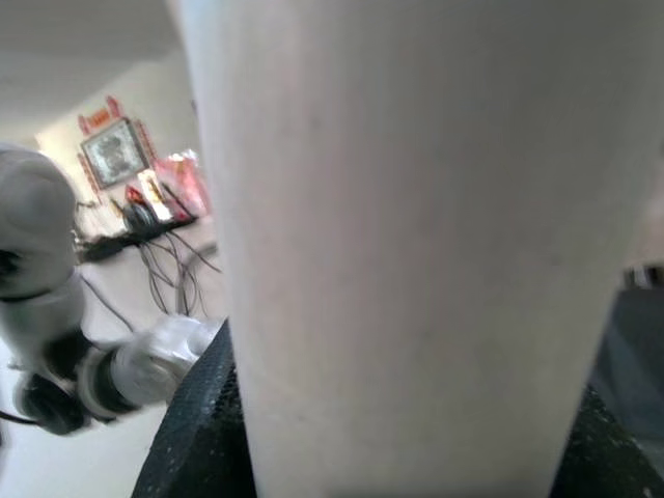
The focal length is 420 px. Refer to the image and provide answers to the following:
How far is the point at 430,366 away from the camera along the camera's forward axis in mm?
56

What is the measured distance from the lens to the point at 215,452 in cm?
6.1

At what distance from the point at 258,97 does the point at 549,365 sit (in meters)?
0.052

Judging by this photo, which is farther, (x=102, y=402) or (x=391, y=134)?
(x=102, y=402)

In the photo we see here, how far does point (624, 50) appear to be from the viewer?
0.147ft

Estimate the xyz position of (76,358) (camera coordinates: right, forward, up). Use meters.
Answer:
(-0.211, 0.345, -0.094)

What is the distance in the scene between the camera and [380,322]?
0.054 metres

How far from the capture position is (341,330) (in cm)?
5.6

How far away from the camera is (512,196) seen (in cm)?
4.7

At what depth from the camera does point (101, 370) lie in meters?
0.341

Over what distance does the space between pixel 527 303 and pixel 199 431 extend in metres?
0.049

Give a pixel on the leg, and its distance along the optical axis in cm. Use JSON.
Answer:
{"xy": [405, 260], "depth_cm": 5.1}

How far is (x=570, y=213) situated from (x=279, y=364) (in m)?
0.043

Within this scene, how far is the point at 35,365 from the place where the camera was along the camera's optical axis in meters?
0.335

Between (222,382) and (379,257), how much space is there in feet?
0.114

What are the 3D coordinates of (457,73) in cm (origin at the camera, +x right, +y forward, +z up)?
(1.3, 4.4, 1.8)

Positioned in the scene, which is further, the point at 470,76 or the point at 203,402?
the point at 203,402

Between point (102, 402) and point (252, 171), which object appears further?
point (102, 402)
